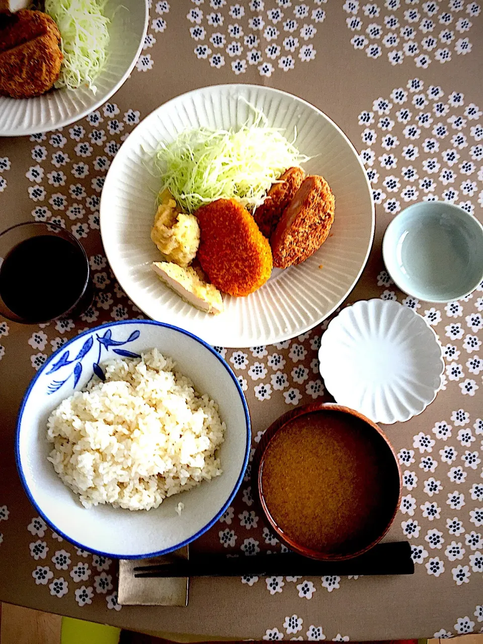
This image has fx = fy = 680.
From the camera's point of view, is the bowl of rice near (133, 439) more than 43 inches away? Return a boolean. false
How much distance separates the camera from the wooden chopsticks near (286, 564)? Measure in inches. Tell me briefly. Estimated at 20.4 inches.
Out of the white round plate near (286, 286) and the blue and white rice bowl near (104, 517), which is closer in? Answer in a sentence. I'd say the blue and white rice bowl.
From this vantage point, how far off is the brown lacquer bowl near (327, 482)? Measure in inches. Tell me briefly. Maybe 20.1 inches.
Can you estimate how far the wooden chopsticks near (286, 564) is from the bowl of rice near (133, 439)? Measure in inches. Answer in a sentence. My estimate is 6.1 inches.
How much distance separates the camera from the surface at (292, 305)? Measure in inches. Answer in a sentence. I'd say 21.9 inches.
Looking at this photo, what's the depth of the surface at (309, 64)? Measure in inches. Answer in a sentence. It's about 23.6 inches away.
